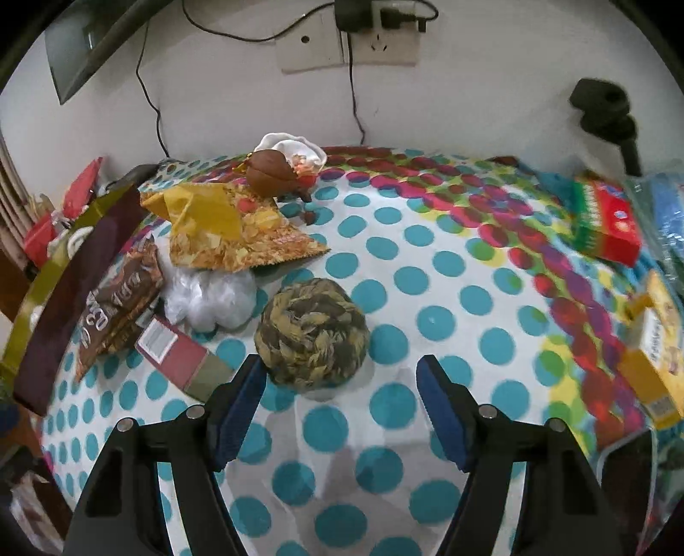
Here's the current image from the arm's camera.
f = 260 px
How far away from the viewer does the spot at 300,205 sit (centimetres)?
23.5 centimetres
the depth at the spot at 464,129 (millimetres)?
248 millimetres
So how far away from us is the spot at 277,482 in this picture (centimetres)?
10.2 centimetres
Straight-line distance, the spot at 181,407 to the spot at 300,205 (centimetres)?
19.5 centimetres
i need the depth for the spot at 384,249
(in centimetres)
18.7 centimetres
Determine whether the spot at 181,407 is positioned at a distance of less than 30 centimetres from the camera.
yes
